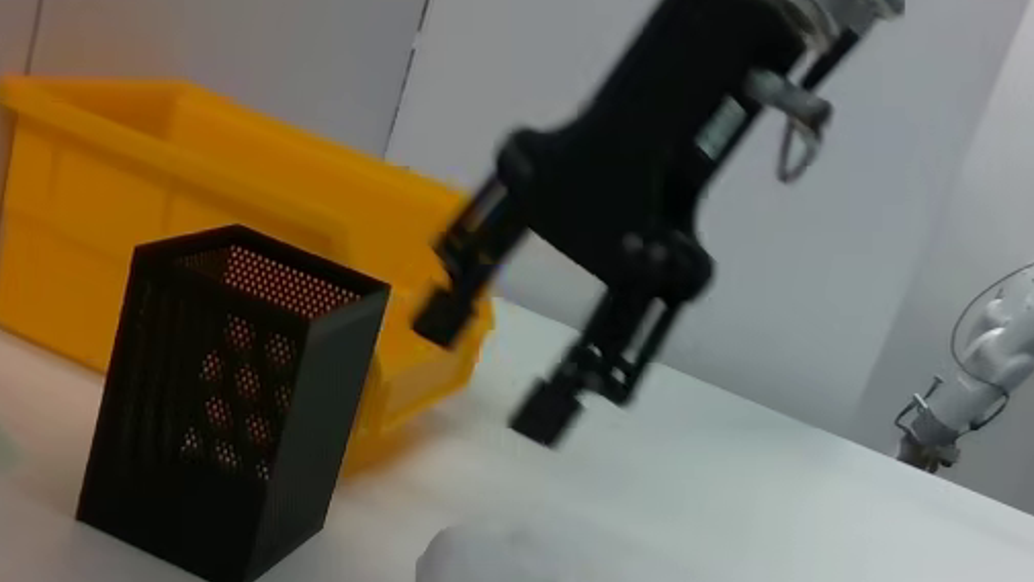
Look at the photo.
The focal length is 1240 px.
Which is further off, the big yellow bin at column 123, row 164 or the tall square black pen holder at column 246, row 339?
the big yellow bin
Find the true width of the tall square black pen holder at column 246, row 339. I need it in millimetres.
97 mm
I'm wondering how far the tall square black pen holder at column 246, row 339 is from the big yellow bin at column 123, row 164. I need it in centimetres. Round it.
17 cm
